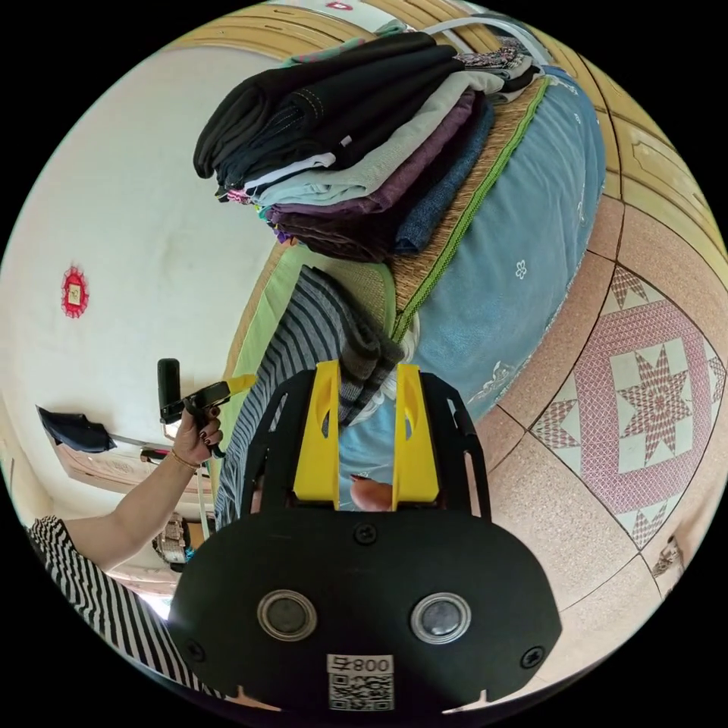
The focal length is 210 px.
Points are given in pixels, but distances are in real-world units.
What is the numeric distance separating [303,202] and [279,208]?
0.158m

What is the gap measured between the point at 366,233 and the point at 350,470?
0.322 metres

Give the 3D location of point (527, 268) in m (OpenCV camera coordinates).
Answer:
(0.223, -0.141, 0.224)

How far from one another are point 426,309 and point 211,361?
1344 millimetres

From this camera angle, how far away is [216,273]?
883 mm

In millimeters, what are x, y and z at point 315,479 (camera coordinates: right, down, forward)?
(-16, 35, 63)

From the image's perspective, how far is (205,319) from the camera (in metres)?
0.969

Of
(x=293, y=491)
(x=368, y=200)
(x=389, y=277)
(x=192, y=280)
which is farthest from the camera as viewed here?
(x=192, y=280)

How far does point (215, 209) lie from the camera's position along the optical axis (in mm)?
695

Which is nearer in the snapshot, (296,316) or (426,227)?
(426,227)

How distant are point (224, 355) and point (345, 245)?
3.992ft

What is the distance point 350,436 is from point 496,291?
26.8cm

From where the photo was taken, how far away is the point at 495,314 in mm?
243

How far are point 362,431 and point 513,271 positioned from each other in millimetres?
292

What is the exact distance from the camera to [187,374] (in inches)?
41.16

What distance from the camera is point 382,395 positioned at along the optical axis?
262 mm

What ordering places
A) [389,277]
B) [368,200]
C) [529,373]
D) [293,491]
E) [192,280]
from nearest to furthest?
[293,491]
[368,200]
[389,277]
[529,373]
[192,280]

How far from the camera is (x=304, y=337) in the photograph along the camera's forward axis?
36.9 centimetres

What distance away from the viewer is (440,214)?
209 mm

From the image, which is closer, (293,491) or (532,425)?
(293,491)

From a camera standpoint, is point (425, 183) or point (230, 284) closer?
point (425, 183)

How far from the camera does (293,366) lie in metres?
0.384

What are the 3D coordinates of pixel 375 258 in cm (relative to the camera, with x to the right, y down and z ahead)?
(1.2, -13.1, 23.1)
